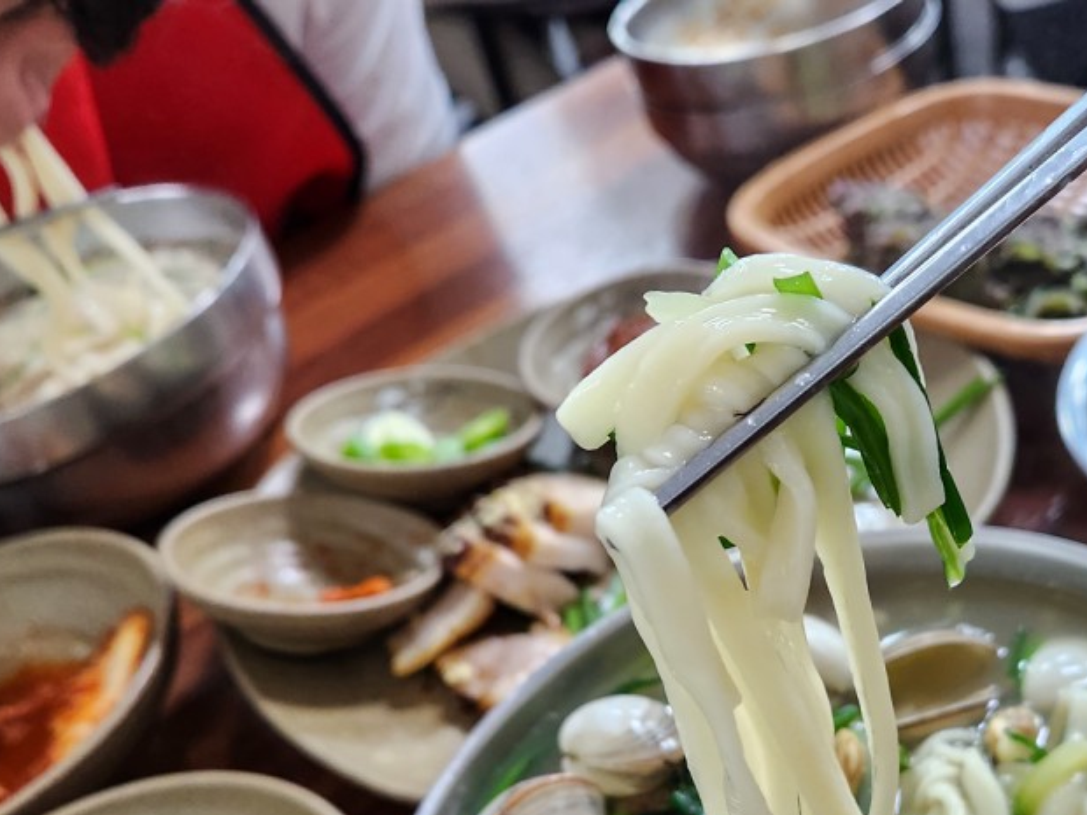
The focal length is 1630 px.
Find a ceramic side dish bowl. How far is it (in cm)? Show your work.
Pixel: (302, 566)
Endpoints: (162, 559), (439, 574)
Span in the image = sqrt((439 - 162)**2 + (574 - 559)**2) = 277 px
Real span ~ 8.6 cm
Distance = focal length * real span / span in the image = 1630 * 8.6 / 277 = 50.6 cm
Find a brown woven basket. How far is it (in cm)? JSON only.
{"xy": [968, 158], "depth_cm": 62.9}
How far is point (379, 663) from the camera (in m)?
0.484
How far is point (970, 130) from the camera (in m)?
0.636
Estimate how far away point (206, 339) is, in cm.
51.8
